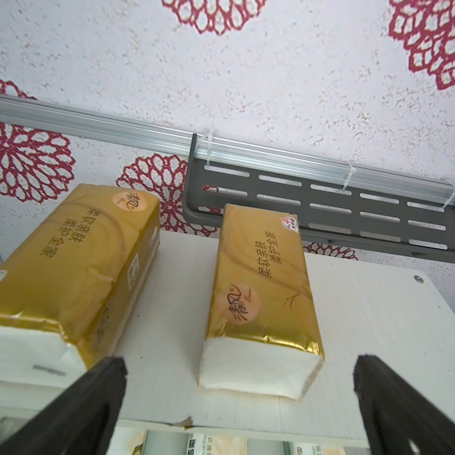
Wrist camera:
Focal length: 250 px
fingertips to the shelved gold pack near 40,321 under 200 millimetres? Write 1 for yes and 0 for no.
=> 1
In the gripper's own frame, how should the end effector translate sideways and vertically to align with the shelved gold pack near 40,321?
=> left by 117 millimetres, then down by 23 millimetres
